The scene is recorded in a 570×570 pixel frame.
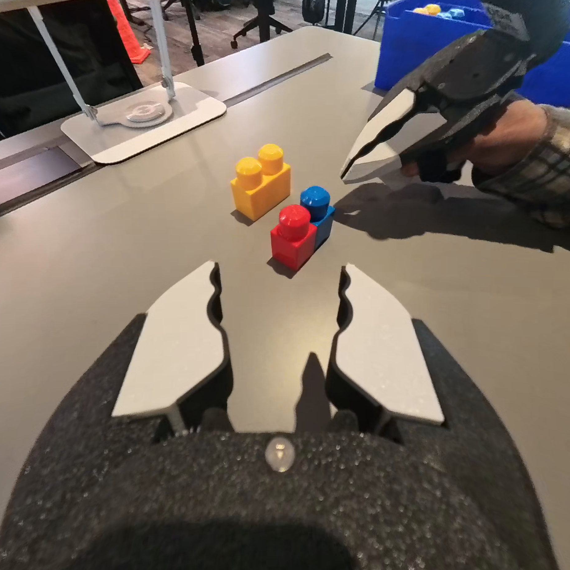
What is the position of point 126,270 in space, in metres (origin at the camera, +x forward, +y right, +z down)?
(0.249, -0.160, -0.015)

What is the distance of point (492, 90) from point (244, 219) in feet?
0.771

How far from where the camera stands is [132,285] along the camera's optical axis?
23.9cm

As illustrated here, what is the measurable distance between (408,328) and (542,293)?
0.247 metres

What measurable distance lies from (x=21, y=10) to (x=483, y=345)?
4.186 feet

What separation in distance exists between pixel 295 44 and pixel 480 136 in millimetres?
582

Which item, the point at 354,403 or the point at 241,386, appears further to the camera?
the point at 241,386

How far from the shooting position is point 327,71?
0.501 m

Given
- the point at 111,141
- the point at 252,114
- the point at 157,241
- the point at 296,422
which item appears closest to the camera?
the point at 296,422

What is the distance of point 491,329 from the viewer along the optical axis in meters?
0.217

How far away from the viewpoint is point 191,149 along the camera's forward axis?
357mm

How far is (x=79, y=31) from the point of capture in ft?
2.538

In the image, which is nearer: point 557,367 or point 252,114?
point 557,367

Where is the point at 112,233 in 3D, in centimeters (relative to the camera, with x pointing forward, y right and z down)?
(27.3, -19.2, -5.7)

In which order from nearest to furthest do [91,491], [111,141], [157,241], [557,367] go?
[91,491], [557,367], [157,241], [111,141]

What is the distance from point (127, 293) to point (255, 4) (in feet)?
11.133

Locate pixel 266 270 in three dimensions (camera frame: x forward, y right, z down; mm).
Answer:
(248, -19, -14)

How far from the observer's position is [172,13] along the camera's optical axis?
10.592 feet

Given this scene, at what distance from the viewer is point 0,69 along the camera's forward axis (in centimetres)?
69.2

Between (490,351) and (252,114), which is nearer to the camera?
(490,351)

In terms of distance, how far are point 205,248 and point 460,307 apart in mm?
254

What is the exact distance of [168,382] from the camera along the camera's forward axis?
6.6 cm

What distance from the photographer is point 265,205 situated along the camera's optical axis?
0.281m
